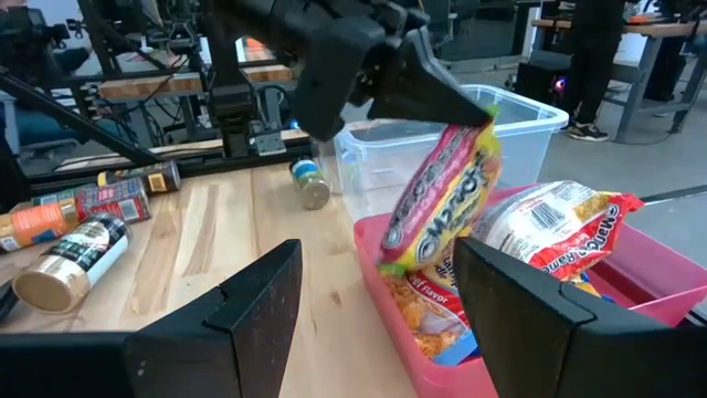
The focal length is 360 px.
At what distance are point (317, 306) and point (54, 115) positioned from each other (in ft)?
1.696

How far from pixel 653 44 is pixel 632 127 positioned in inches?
26.70

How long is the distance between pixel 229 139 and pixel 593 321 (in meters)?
0.649

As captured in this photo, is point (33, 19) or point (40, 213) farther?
point (33, 19)

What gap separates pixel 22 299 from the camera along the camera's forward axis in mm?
358

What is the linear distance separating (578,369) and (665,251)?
0.352 m

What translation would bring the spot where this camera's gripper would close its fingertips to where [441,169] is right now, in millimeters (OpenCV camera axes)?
(53, -38, 156)

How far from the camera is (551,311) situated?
70 millimetres

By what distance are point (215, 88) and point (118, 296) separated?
335 millimetres

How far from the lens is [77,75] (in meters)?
1.559

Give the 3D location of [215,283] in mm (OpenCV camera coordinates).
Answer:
(-152, 96, 400)

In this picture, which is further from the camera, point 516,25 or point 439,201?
point 516,25

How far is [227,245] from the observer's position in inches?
18.10

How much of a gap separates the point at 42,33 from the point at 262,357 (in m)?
2.106

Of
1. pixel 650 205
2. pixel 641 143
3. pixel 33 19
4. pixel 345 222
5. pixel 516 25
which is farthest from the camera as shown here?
pixel 516 25

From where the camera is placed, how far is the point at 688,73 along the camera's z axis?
2.939m

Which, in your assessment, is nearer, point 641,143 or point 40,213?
point 40,213

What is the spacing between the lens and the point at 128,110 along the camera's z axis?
157.7 cm

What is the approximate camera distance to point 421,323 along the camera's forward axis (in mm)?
291

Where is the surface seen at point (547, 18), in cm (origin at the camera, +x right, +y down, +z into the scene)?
(171.4, -157.7, 318.3)

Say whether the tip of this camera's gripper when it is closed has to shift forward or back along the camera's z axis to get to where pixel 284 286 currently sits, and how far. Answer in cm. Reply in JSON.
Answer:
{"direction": "back", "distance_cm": 2.2}

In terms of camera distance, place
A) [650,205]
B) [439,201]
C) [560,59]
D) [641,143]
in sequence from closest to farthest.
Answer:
1. [439,201]
2. [650,205]
3. [641,143]
4. [560,59]

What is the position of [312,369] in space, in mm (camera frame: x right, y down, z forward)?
(-35, 145, 304)

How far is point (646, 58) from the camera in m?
2.521

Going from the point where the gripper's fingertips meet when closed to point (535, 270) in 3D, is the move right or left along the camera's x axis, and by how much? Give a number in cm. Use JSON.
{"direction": "right", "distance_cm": 3.3}

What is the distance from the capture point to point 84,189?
0.513 metres

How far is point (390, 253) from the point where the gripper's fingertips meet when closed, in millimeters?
175
